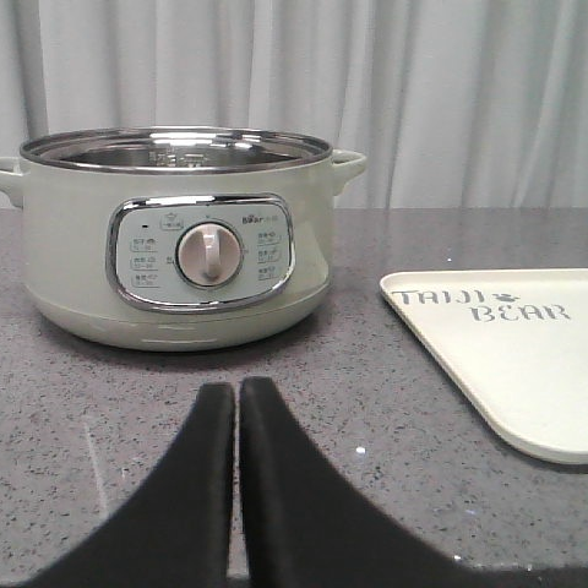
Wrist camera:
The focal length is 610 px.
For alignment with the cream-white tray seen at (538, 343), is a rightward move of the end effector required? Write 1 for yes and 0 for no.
1
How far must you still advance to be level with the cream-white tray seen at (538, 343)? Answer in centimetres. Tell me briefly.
28.5 centimeters or so.
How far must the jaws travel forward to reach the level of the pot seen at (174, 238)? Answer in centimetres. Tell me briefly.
Around 24.8 centimeters forward.
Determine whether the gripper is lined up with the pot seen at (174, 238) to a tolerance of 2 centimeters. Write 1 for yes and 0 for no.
0
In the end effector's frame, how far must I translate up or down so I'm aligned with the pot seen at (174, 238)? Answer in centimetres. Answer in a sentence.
You'd move 4.6 centimeters down.
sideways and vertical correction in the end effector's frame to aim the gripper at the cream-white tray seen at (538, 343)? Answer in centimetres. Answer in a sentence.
Move 22.6 centimeters right and 14.0 centimeters down.
